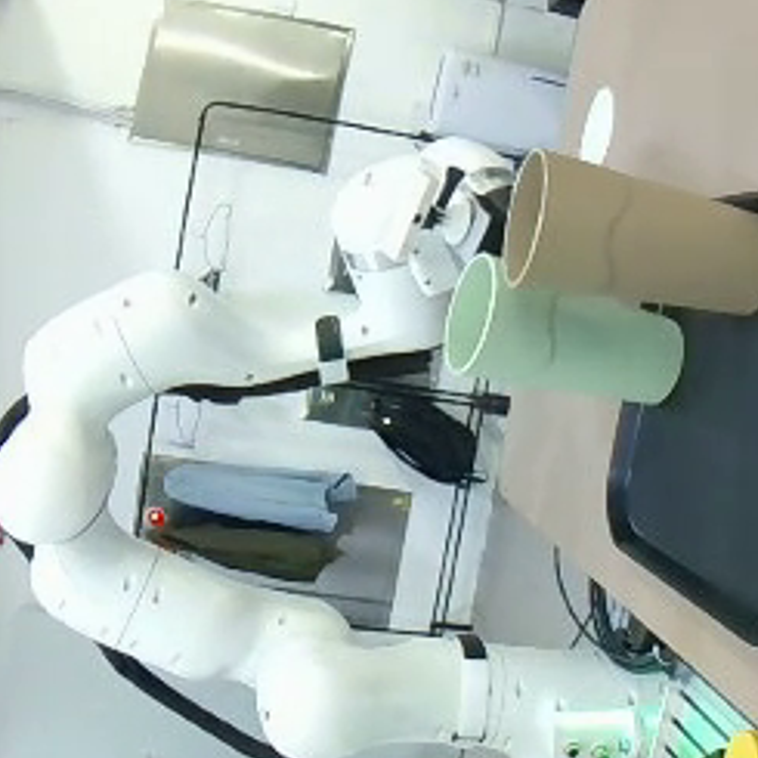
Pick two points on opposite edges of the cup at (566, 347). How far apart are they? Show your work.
Real size ≈ 17.2 cm
Edges: (452, 307), (674, 385)
Size in pixels = √((674 − 452)² + (385 − 307)²) = 235 px
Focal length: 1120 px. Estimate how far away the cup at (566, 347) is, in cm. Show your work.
Depth = focal length × real size ÷ size in pixels = 1120 × 17.2 ÷ 235 = 82.0 cm
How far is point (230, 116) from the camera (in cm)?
416.3
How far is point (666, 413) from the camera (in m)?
0.810
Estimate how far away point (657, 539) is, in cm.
79.2
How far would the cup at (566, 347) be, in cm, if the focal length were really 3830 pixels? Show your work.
Depth = focal length × real size ÷ size in pixels = 3830 × 17.2 ÷ 235 = 280.3 cm
